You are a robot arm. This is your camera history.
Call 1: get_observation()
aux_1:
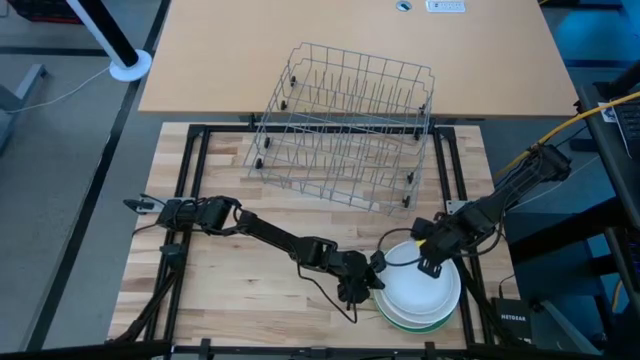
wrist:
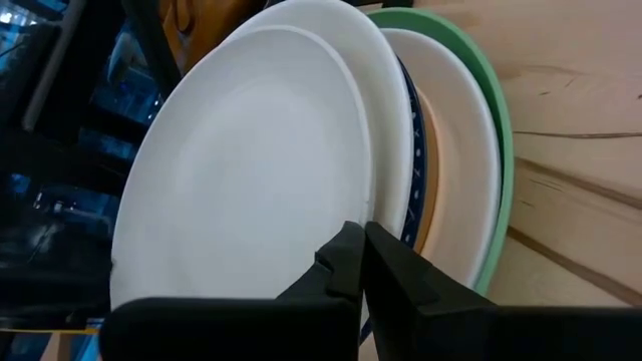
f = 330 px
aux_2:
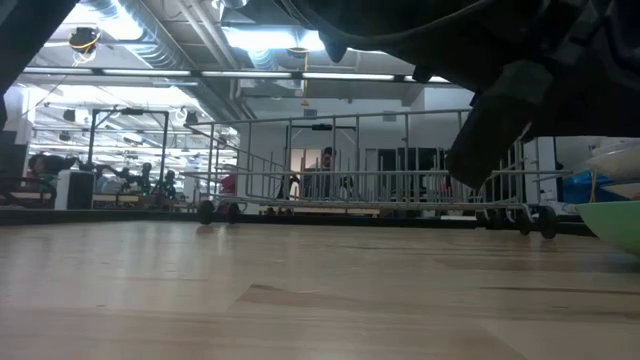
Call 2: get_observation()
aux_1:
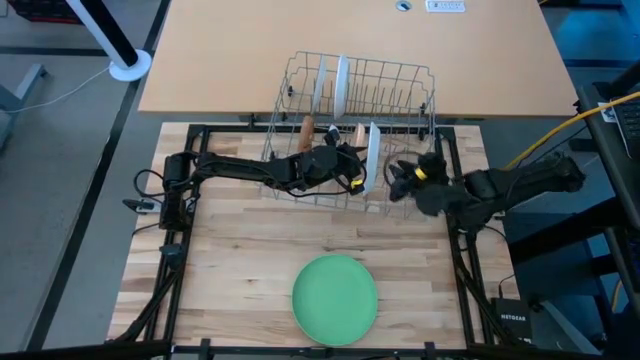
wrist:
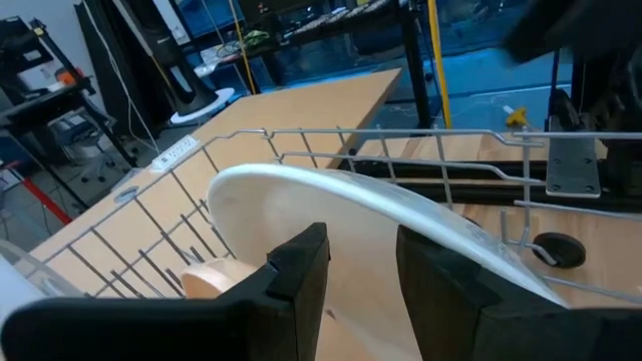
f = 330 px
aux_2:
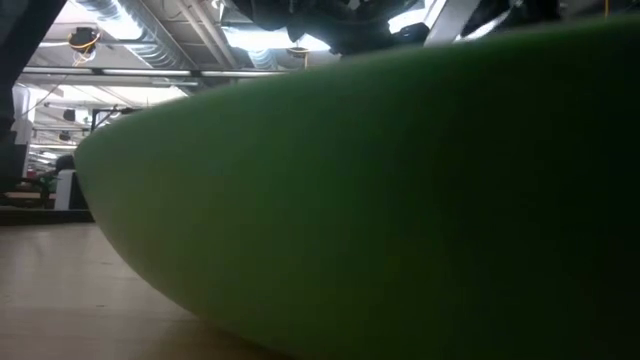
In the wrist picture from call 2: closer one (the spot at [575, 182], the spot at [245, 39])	spot at [575, 182]
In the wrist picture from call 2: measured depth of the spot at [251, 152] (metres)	0.858
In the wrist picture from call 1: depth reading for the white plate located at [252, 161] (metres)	0.180
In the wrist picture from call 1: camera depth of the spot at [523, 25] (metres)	0.172
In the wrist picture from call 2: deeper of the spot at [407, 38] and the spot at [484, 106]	spot at [484, 106]
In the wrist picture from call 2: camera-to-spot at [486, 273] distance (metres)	0.069
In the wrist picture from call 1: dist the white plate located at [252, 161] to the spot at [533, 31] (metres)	0.163
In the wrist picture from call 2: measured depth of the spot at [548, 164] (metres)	0.413
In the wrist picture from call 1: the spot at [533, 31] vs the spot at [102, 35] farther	spot at [102, 35]
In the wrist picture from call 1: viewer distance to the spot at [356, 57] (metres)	0.130
